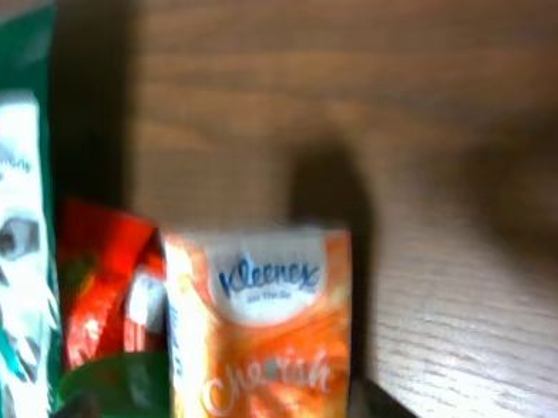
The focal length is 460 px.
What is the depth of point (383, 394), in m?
0.083
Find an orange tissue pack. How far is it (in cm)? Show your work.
Position in the image: (256, 282)
Endpoints: (170, 365), (348, 358)
Span in pixels = √((348 − 170)² + (365 − 358)²) = 178 px
True span ≈ 5.3 cm
Distance from the camera = focal length × true span / span in pixels = 460 × 5.3 / 178 = 13.7 cm
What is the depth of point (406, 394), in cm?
14.1
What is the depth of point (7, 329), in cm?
23.0
